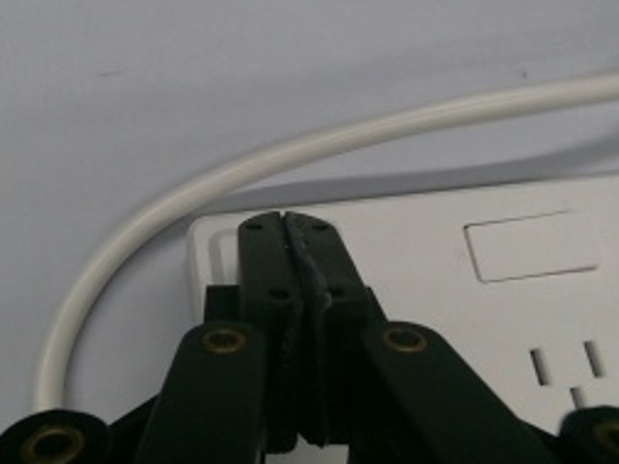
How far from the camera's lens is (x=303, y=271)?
3.48 inches

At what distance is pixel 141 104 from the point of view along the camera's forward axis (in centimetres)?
15.1

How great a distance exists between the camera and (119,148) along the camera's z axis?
0.145 meters

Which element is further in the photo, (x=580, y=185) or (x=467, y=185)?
(x=467, y=185)

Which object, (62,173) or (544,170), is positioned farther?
(544,170)

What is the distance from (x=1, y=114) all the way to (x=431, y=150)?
123mm

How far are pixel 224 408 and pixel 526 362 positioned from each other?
80mm

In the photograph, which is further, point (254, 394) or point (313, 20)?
point (313, 20)

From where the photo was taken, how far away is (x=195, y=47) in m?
0.161

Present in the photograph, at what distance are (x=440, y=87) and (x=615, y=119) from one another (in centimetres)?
5.5

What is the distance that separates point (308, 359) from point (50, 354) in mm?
69

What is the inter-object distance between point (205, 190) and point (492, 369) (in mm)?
78

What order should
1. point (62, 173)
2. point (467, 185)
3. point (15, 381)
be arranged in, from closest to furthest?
1. point (15, 381)
2. point (62, 173)
3. point (467, 185)

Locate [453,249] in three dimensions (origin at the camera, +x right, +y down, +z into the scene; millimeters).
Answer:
(31, 4, 124)

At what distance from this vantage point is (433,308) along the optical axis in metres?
0.118

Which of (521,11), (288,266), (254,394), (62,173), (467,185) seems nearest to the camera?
(254,394)

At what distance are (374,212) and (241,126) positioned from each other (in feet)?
0.173

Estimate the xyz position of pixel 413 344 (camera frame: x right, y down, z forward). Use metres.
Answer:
(0.014, 0.016, 0.077)

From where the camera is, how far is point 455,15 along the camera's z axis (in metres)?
0.182

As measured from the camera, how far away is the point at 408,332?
7.9 centimetres

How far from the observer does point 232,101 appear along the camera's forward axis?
15.6 cm

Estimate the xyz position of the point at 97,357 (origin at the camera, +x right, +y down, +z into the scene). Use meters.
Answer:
(-0.052, 0.031, 0.124)

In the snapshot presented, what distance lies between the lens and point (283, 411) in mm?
80
